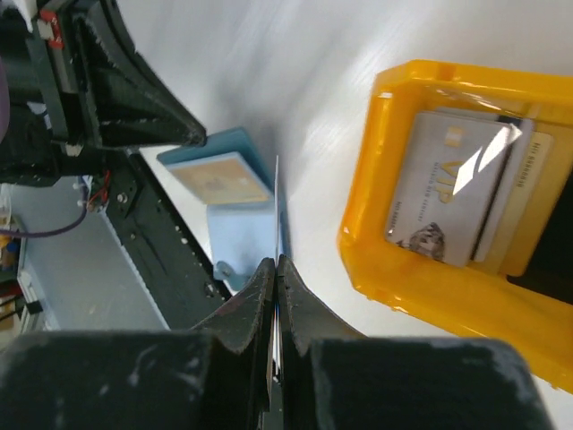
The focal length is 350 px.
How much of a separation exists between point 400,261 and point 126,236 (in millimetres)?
392

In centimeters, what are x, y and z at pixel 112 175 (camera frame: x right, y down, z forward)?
(-23.9, -5.9, 47.9)

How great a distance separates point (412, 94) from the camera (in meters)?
0.201

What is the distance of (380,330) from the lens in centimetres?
27.7

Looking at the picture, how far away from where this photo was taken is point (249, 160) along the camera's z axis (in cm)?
28.7

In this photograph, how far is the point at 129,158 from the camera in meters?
0.459

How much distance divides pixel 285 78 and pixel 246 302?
9.71 inches

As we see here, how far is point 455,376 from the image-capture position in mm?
32

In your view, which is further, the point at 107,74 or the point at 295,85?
the point at 295,85

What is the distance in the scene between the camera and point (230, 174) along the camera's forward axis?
0.962 feet

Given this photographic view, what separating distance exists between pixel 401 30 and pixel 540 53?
84mm

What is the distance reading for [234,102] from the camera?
33.6cm

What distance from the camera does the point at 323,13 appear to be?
267 millimetres

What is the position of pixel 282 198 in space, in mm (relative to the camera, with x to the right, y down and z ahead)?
(-4, -18, 317)

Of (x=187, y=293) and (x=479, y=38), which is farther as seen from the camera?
(x=187, y=293)

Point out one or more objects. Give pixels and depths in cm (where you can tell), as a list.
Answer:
- orange tray [358, 233]: 23.0 cm
- thin card [276, 210]

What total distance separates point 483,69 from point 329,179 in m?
0.151

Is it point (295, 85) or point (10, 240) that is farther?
point (10, 240)
